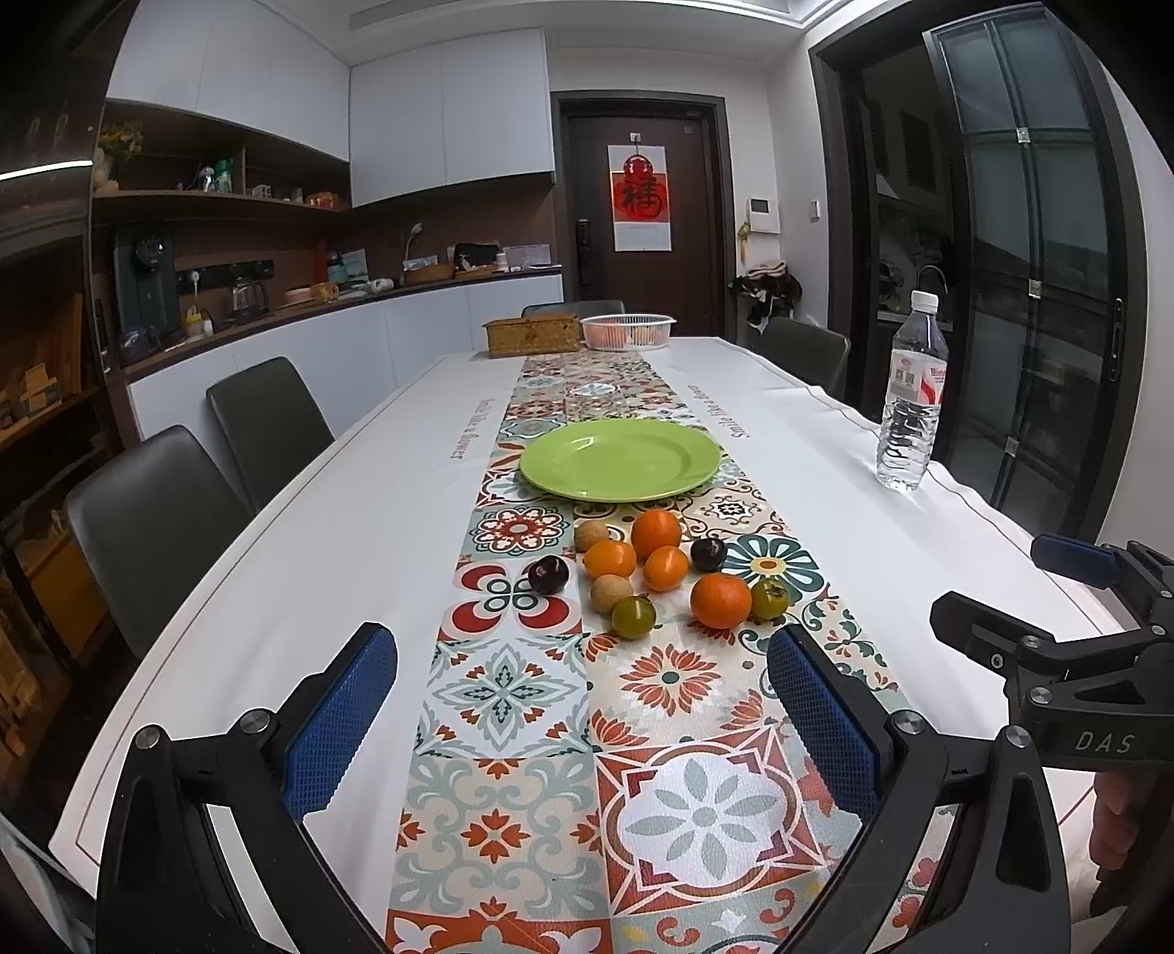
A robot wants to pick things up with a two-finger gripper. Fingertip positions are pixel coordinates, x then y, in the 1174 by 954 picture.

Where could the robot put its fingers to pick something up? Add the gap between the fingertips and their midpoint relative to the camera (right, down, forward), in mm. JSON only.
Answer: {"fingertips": [[632, 581], [695, 575]], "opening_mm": 47, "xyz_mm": [60, 58, 320]}

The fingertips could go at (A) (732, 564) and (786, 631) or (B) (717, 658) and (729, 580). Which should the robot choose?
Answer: B

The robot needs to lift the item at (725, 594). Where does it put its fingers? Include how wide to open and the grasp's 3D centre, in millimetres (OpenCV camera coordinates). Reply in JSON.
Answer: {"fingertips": [[667, 622], [764, 604]], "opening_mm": 70, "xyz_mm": [89, 76, 281]}

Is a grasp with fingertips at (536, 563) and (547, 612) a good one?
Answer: Yes

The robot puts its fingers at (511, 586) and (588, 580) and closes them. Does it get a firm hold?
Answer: Yes

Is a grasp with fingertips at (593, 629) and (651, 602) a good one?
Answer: Yes

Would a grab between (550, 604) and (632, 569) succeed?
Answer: No

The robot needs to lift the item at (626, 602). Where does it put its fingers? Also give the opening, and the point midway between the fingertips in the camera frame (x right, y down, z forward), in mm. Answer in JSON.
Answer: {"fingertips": [[572, 597], [677, 636]], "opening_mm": 79, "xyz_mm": [27, 77, 291]}

